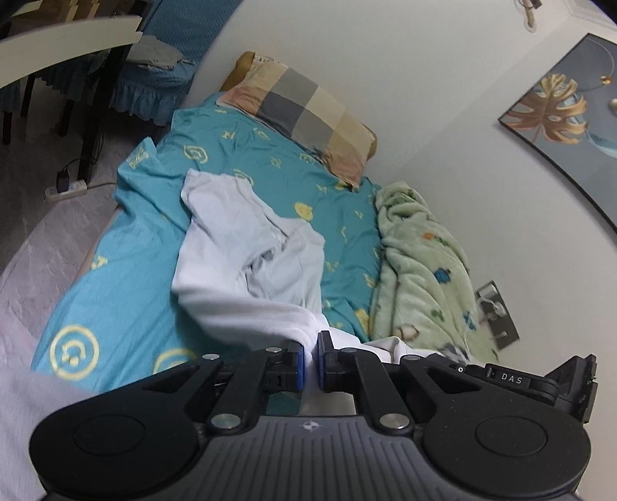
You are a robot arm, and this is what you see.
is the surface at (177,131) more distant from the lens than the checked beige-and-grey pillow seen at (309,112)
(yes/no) no
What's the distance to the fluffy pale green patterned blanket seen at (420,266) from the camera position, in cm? 77.6 cm.
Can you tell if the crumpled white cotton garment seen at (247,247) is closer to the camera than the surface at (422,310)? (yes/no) yes
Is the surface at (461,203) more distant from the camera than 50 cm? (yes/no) yes
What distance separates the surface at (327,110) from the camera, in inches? Approximately 46.6 in.
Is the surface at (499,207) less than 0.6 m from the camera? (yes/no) no
